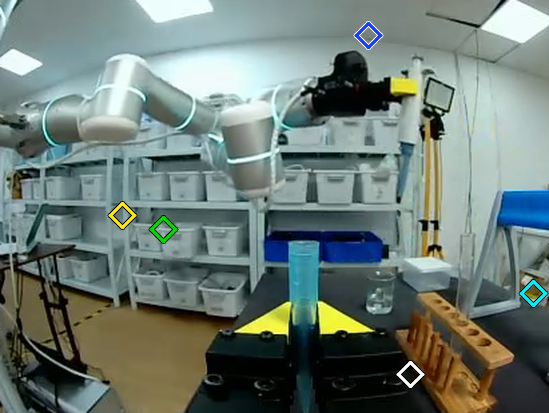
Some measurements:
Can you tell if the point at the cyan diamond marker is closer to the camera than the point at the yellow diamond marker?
yes
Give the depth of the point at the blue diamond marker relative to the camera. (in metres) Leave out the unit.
2.34
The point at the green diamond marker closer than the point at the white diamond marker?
no
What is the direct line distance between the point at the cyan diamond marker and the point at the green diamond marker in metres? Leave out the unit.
2.97
